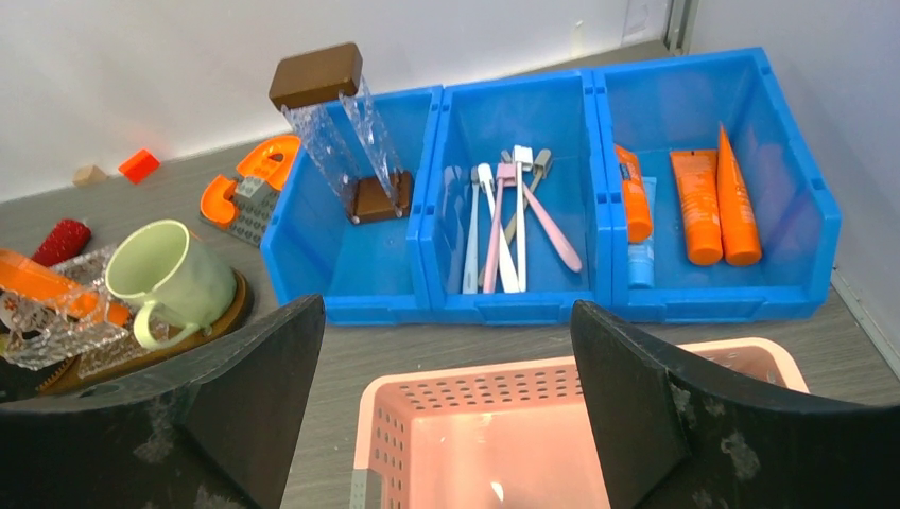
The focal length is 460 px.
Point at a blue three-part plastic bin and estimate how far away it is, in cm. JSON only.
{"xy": [382, 267], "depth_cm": 50.9}
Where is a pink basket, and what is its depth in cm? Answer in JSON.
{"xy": [477, 440], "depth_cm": 38.5}
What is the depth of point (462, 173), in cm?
49.4
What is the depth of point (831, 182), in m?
0.428
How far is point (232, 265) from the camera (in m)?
0.566
